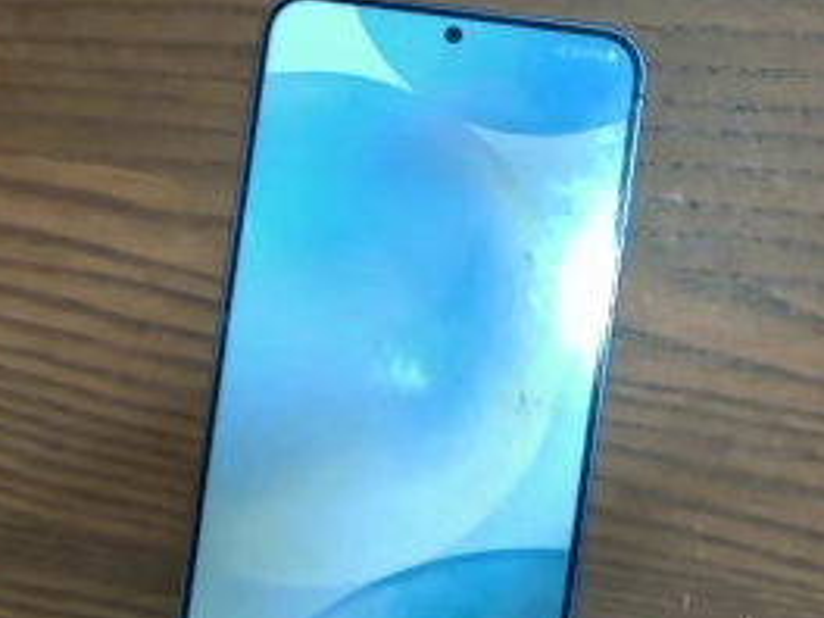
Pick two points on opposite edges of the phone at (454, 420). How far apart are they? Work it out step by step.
True size ≈ 7.3 cm
Opposite edges: (216, 388), (593, 440)
Apparent size = √((593 − 216)² + (440 − 388)²) = 381 px
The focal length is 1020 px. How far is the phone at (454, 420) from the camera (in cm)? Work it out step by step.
Depth = focal length × true size / apparent size = 1020 × 7.3 / 381 = 19.5 cm
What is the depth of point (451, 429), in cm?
19.5
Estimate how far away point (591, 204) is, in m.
0.196
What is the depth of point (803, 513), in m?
0.202
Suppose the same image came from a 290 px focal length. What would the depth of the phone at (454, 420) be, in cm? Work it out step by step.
Depth = focal length × true size / apparent size = 290 × 7.3 / 381 = 5.6 cm
